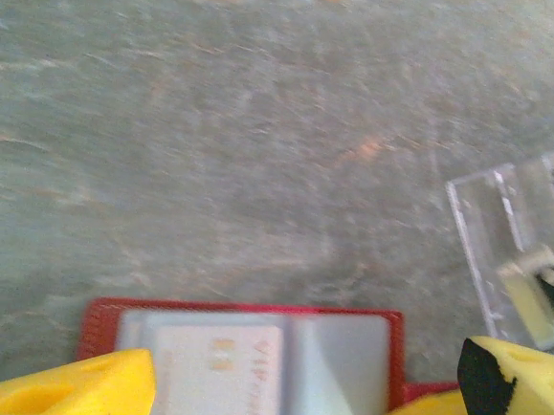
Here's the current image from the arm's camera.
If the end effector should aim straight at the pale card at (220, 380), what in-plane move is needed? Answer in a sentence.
The offset is 3.3 centimeters to the left and 4.8 centimeters down.

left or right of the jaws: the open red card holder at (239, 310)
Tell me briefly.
The open red card holder at (239, 310)? left.

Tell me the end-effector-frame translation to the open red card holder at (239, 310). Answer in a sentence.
The fingertips will meet the open red card holder at (239, 310) after a gripper-frame move of 3.0 centimeters to the left, 3.8 centimeters down and 6.3 centimeters forward.

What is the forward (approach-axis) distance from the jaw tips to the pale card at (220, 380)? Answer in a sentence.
I'd say 3.4 centimeters.

